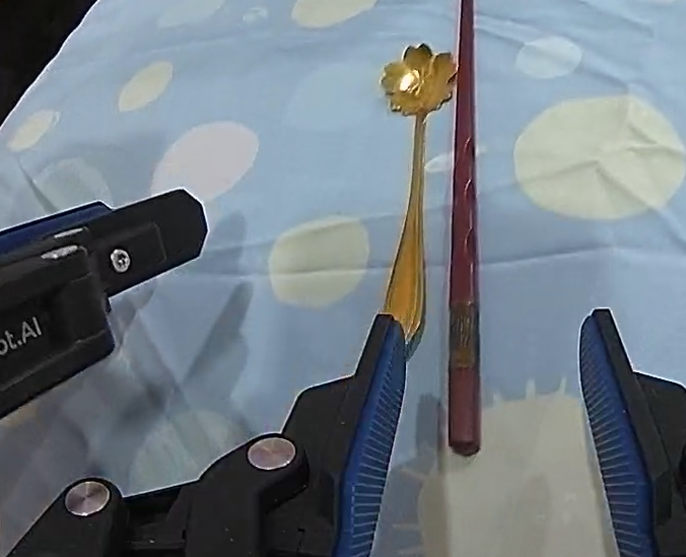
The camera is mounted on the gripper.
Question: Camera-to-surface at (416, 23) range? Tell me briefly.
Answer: About 24.7 cm.

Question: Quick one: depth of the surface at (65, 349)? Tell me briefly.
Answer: The depth is 9.9 cm.

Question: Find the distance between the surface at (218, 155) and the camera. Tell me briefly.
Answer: About 24.5 cm.

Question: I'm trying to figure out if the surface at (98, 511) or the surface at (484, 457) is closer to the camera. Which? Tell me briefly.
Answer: That's the surface at (98, 511).

